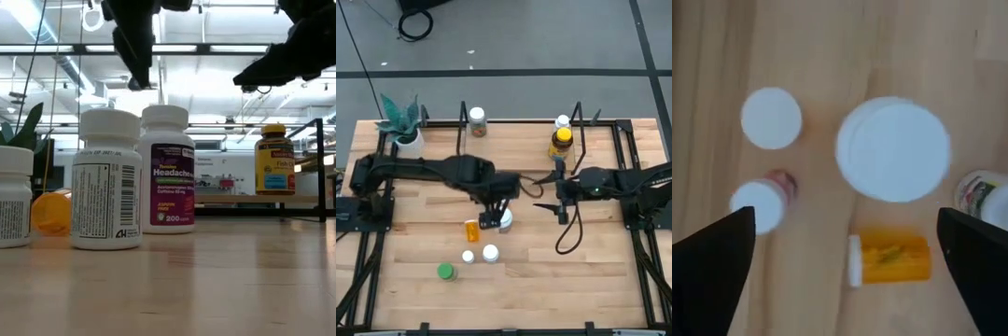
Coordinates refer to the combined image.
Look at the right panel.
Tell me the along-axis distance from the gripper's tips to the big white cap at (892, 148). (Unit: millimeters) About 56 millimeters.
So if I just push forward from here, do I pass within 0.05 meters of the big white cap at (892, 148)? yes
